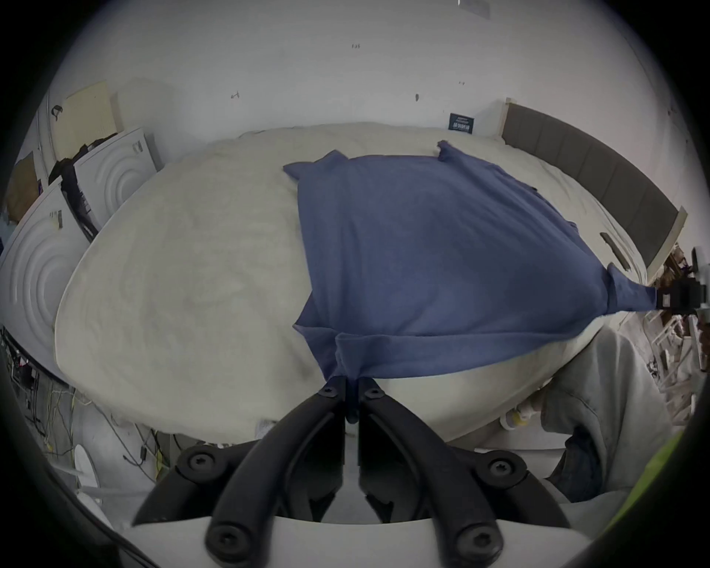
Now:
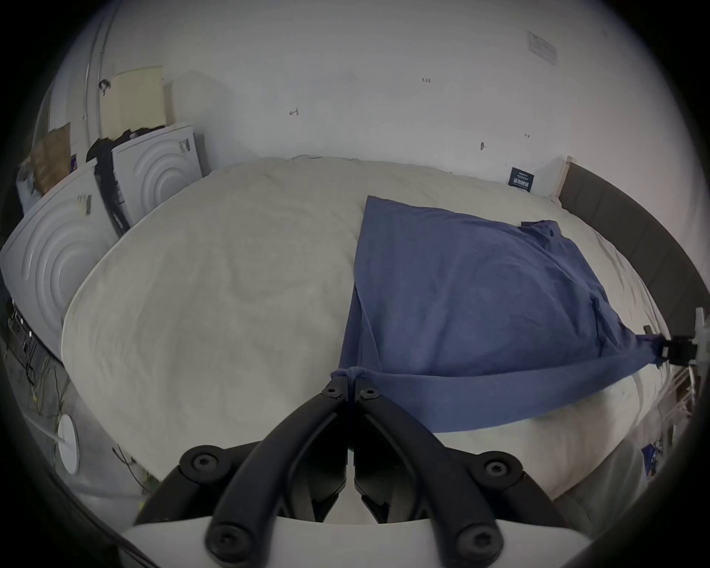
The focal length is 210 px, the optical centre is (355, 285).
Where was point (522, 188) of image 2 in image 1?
[463, 131]
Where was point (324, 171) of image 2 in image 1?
[267, 139]
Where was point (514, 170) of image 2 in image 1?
[452, 115]
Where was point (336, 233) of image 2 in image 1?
[274, 175]
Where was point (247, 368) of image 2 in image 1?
[207, 265]
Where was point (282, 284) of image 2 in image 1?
[233, 212]
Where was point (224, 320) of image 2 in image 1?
[190, 245]
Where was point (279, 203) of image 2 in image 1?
[228, 168]
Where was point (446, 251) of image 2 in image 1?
[365, 169]
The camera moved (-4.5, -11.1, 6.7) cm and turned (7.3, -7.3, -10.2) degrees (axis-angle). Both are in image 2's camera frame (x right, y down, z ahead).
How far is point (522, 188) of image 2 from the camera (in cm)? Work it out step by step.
Same point in image 1: (463, 131)
Lens distortion: too large to triangulate
Estimated depth ≈ 90.0 cm
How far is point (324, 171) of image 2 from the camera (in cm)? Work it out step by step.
Same point in image 1: (267, 139)
Lens distortion: too large to triangulate
Estimated depth ≈ 68.6 cm
